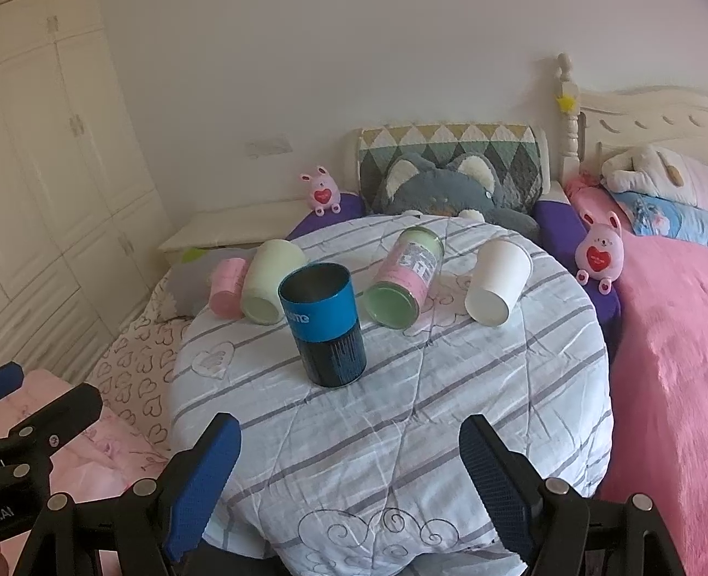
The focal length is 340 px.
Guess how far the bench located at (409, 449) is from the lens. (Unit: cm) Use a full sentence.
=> The bench located at (409, 449) has a depth from the camera of 25.3 cm.
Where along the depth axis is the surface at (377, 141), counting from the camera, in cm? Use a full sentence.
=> The scene depth at the surface at (377, 141) is 119.7 cm.
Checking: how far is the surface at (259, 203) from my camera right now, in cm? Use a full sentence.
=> From the lens, the surface at (259, 203) is about 176.3 cm away.
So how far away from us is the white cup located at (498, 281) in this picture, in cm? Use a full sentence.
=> The range from the camera to the white cup located at (498, 281) is 33.7 cm.
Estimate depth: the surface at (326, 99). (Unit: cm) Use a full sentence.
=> The camera sees the surface at (326, 99) at a depth of 130.8 cm.
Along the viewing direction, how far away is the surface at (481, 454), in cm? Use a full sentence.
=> The scene depth at the surface at (481, 454) is 9.2 cm.
